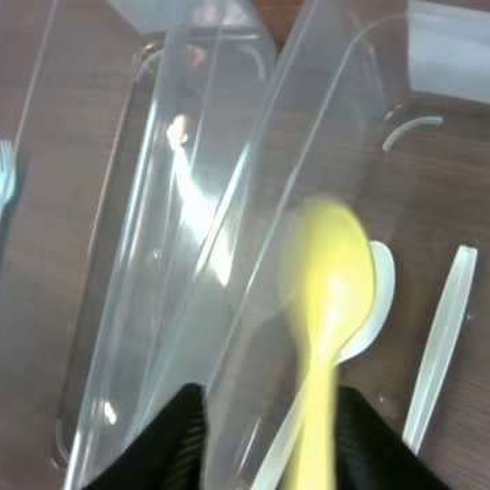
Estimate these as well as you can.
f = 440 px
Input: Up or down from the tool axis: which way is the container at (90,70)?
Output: up
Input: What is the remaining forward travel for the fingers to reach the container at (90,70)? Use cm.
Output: 28.8 cm
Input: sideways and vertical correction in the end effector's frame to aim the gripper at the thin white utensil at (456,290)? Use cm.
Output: 8.4 cm right / 3.1 cm down
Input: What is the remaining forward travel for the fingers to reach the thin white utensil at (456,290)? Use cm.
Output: 10.1 cm
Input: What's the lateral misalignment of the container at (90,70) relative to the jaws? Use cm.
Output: 13.9 cm left
